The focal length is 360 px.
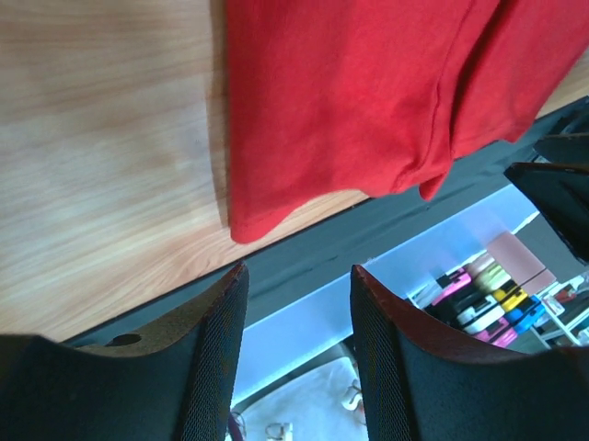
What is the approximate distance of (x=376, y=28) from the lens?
0.386 ft

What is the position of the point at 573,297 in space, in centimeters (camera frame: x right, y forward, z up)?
(294.7, 382.9, -80.1)

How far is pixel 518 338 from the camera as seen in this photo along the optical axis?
3.961 meters

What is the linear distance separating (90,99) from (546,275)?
875 mm

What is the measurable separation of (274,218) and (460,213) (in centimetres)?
29.5

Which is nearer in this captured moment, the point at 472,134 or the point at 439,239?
the point at 472,134

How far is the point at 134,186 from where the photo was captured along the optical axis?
125 millimetres

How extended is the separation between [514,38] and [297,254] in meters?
0.169

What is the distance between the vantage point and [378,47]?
0.408ft

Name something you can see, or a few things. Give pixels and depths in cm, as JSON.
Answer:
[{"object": "red t-shirt", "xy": [369, 92], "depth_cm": 14.0}]

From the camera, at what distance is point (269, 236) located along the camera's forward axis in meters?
0.211

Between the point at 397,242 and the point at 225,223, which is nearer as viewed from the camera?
the point at 225,223

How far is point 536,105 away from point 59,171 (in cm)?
27.4

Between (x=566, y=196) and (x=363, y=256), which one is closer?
(x=566, y=196)

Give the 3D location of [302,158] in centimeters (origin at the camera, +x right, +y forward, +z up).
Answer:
(0.1, 14.8, 2.7)

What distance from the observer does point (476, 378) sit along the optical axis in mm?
44

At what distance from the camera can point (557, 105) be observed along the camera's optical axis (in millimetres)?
294

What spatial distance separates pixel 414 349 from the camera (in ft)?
0.223
